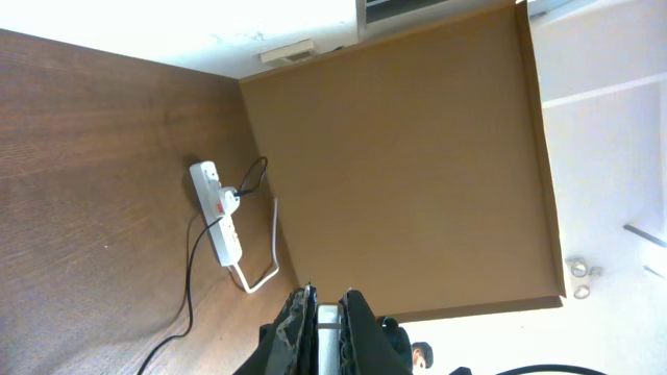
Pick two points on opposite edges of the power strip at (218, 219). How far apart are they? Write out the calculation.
Real size ≈ 20.4 cm
Opposite edges: (201, 163), (233, 264)
Apparent size = sqrt((233 - 201)^2 + (264 - 163)^2) = 106 px
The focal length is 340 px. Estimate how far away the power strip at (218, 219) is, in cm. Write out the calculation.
Depth = focal length * real size / apparent size = 340 * 20.4 / 106 = 65.4 cm
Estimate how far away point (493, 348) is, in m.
2.862
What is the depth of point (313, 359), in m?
0.074
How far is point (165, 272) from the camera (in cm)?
49.7
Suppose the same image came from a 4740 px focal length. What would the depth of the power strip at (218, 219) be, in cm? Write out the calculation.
Depth = focal length * real size / apparent size = 4740 * 20.4 / 106 = 912.2 cm
